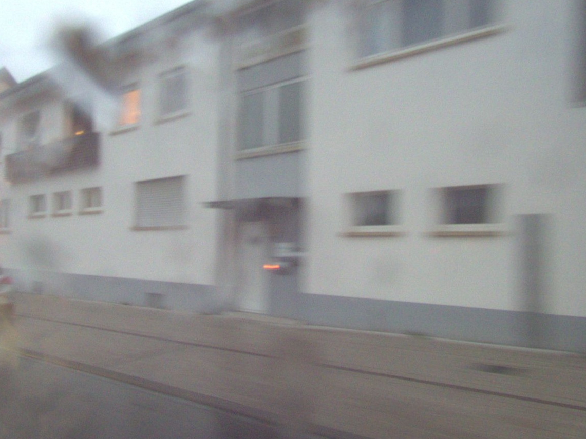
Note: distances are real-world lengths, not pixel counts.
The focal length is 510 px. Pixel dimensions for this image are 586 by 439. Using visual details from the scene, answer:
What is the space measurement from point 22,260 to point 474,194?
1567 cm

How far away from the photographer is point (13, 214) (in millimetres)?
18272

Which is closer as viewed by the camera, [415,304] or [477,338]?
[477,338]

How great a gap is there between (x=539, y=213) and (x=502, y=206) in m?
0.55

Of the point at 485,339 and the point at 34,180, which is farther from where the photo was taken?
the point at 34,180

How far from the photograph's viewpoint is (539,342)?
8010 mm

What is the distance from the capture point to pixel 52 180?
16.5 meters

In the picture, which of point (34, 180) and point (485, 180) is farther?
point (34, 180)

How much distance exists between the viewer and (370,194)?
32.4ft

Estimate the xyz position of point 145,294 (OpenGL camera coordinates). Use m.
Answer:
(-3.98, -1.98, -13.38)

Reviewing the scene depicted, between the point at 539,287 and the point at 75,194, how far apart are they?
13.0 meters

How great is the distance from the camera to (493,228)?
850 centimetres

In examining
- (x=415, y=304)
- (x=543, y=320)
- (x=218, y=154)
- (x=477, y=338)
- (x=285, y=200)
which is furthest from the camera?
(x=218, y=154)

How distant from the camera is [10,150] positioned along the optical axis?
1865 cm

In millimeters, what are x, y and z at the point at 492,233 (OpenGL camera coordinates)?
(3030, -214, -8520)

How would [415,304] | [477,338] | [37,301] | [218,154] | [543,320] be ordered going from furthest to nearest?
1. [37,301]
2. [218,154]
3. [415,304]
4. [477,338]
5. [543,320]

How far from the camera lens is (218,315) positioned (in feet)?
38.0

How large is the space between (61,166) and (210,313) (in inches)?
325

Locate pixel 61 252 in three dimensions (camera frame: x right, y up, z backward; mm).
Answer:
(-7653, -1046, -16038)

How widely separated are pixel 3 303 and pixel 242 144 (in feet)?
21.7

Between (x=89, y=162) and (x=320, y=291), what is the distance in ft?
28.9

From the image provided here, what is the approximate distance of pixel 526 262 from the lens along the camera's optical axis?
324 inches

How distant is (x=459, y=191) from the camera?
354 inches
